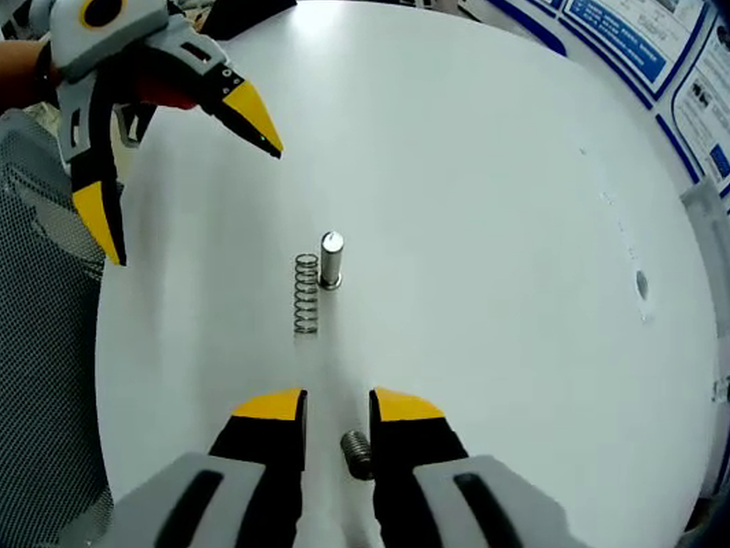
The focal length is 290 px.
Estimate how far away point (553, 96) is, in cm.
36.1
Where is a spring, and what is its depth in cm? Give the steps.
Location: (308, 261)
Edges: (305, 254), (305, 333)
Span in the image = 333 - 254 = 79 px
Real span ≈ 5.4 cm
Depth = focal length · real span / span in the image = 290 · 5.4 / 79 = 19.8 cm
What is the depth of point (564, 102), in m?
0.362
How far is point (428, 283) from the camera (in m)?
0.201
